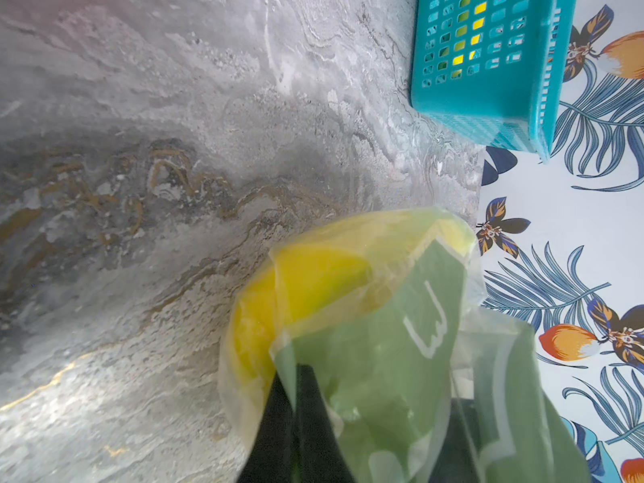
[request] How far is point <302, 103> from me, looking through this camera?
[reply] About 6.5 in.
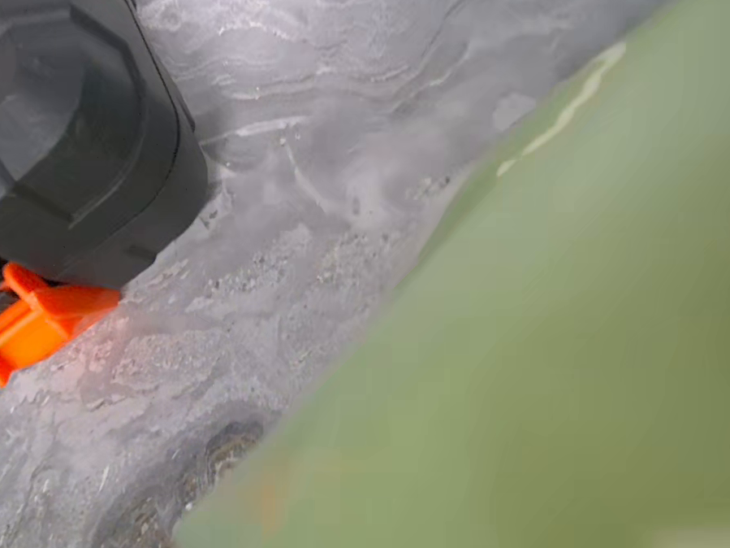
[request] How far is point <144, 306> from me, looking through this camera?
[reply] About 6.9 in.
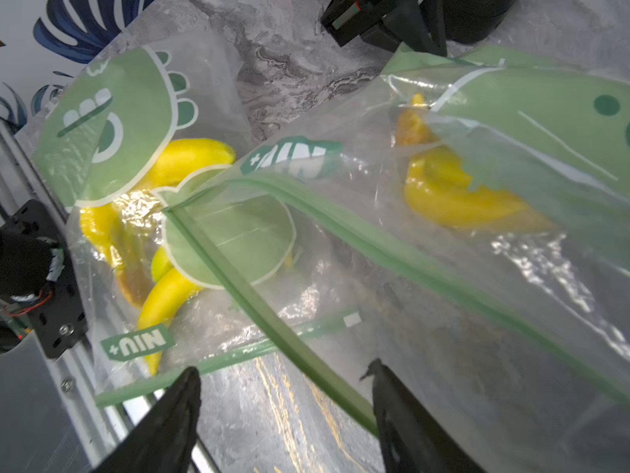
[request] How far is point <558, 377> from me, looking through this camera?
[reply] About 8.8 in.
